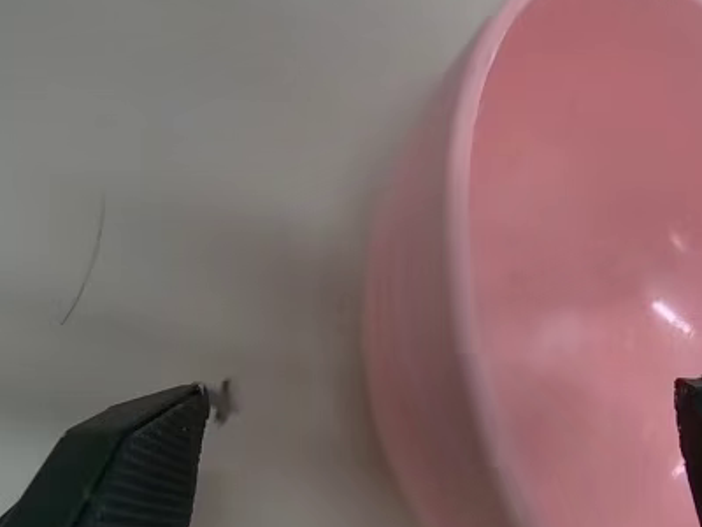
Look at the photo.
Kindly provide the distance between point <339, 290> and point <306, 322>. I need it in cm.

Around 1.2 centimeters

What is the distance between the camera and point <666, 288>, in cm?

Around 18.7 centimeters

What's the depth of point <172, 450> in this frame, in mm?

Around 87 millimeters

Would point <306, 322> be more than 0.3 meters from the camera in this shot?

No

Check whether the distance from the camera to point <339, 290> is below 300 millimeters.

Yes

